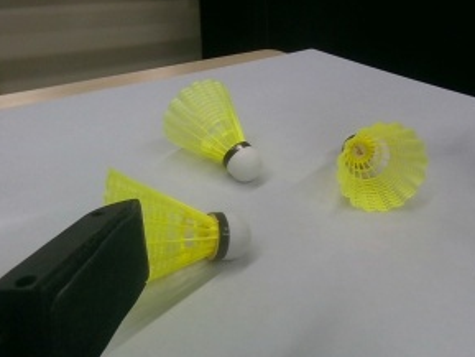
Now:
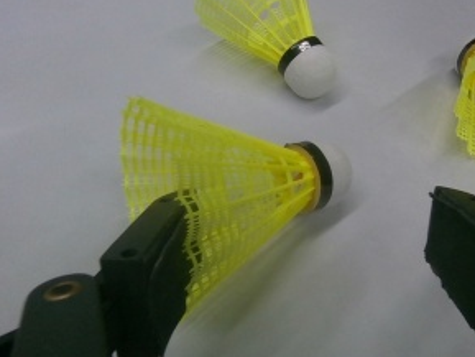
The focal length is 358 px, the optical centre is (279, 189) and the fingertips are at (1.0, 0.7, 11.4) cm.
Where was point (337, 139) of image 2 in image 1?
[264, 206]
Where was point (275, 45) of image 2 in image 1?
[219, 148]
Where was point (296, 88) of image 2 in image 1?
[235, 175]
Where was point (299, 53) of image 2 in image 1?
[236, 152]
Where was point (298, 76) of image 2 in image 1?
[236, 167]
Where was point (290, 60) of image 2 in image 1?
[230, 157]
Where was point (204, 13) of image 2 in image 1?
[169, 131]
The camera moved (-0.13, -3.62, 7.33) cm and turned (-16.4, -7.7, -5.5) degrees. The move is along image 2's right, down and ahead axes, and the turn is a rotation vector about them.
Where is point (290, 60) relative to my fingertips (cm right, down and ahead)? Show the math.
In image 1: (230, 157)
Lens distortion: small, but the parallax is too slight for a reliable depth
Estimated depth ≈ 17.4 cm
Right of the camera = (x − centre x) × depth ÷ focal length = (290 − 279) × 17.4 ÷ 358 = 0.5 cm
Down from the camera = (y − centre y) × depth ÷ focal length = (60 − 189) × 17.4 ÷ 358 = -6.3 cm
From the fingertips = (right, down, depth) − fingertips = (0.5, -6.3, 17.4) − (1.0, 0.7, 11.4) = (-0.5, -7.0, 6.0) cm
If I closed now, would that point be between the fingertips? no
